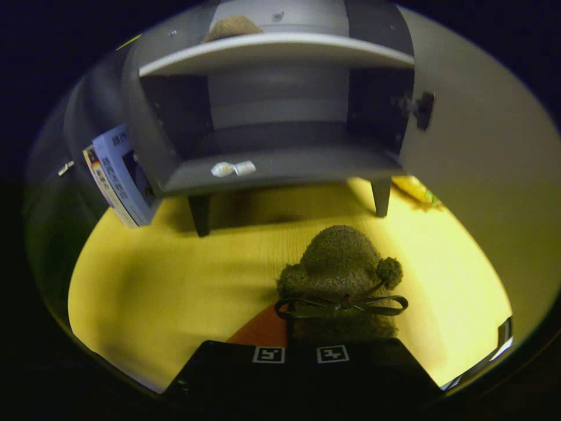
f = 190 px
Question: Is point (324, 111) less than 100 cm from the camera? Write 1 for yes and 0 for no.
Answer: 1

Question: Find the distance between the shoe cabinet at (274, 169) and the camera.
Answer: 22.9 cm

Question: What's the range from the camera to the yellow floor at (157, 293)?
Answer: 21.8 cm

Question: Using depth, how far is point (325, 341) from the shoe cabinet at (274, 169)?
Answer: 20.7 cm

Question: So is point (325, 341) further from the camera than 4 cm, would you say? Write 1 for yes and 0 for no.
Answer: 1

Question: Which sits in front relative to the camera, point (271, 164) or point (422, 203)?
Answer: Point (271, 164)

